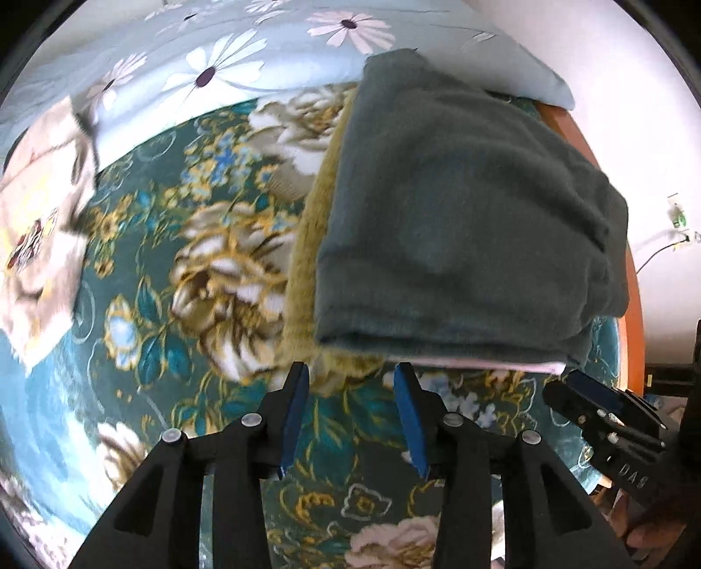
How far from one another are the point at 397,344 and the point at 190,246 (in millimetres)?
209

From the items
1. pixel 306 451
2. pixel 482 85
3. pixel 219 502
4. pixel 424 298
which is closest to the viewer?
pixel 219 502

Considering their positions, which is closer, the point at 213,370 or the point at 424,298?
the point at 424,298

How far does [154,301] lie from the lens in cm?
21.1

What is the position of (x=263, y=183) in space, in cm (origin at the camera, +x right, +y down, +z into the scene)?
(-8.4, -11.2, 23.5)

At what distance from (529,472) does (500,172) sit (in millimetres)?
140

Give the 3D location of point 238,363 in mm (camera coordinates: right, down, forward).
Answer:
(-94, 54, 212)

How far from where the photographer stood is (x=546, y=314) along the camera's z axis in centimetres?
12.4

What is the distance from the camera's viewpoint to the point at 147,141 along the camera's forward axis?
230 millimetres

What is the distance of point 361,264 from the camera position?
0.12m

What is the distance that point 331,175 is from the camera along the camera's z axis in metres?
0.14

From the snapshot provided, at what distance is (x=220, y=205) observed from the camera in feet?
0.75

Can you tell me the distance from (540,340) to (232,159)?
309 millimetres

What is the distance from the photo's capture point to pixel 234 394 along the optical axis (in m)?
0.21

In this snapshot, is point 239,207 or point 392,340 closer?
point 392,340

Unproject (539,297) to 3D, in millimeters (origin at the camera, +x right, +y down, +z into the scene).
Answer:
(106, -1, 122)

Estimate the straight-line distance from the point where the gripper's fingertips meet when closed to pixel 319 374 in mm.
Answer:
95

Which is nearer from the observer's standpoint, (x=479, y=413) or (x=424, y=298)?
(x=424, y=298)

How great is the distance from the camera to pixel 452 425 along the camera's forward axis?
0.229ft

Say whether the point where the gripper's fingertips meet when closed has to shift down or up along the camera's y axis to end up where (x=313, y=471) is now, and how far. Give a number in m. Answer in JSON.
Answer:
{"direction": "down", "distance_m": 0.120}

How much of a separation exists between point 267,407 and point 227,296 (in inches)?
6.41

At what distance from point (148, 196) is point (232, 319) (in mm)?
181

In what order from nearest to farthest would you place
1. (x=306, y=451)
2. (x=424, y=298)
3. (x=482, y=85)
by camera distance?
(x=424, y=298), (x=306, y=451), (x=482, y=85)

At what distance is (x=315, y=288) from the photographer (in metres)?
0.13

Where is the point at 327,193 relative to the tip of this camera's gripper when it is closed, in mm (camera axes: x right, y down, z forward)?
(-12, -94, 11)

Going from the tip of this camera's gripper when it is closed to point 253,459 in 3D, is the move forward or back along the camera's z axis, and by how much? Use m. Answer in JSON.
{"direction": "back", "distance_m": 0.071}

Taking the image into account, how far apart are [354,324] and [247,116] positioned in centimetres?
28.2
